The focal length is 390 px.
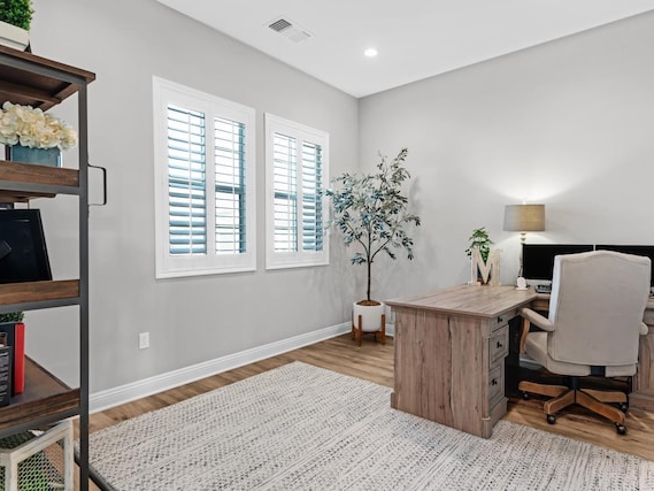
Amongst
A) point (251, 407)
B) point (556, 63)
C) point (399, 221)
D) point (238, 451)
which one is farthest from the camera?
point (399, 221)

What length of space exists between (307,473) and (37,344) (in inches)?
74.4

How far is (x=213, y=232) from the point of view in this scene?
11.5ft

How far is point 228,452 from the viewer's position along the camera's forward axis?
89.1 inches

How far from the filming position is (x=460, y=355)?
8.04 feet

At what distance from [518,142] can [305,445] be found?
3.33 m

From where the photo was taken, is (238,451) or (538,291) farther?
(538,291)

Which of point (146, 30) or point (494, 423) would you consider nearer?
point (494, 423)

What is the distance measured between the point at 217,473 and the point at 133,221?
1.88m

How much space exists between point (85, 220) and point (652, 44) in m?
4.18

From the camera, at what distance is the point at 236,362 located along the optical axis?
3.70 meters

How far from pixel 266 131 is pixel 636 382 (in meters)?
3.73

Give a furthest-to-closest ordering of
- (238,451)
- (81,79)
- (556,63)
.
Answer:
1. (556,63)
2. (238,451)
3. (81,79)

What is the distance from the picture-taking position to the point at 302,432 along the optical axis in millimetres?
2470

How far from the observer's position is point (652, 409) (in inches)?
105

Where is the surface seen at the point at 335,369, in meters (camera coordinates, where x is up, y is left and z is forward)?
(-1.15, -0.08, 3.62)

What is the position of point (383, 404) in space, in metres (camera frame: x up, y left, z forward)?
(-1.16, -0.42, 2.86)

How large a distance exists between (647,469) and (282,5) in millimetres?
3847

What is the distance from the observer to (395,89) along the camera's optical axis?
15.6 ft

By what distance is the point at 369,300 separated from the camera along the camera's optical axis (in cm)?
464

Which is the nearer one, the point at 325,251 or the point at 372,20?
the point at 372,20

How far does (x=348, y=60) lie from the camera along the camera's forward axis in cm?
404

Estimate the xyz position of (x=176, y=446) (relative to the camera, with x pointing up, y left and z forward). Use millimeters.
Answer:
(-1171, 873, 2327)
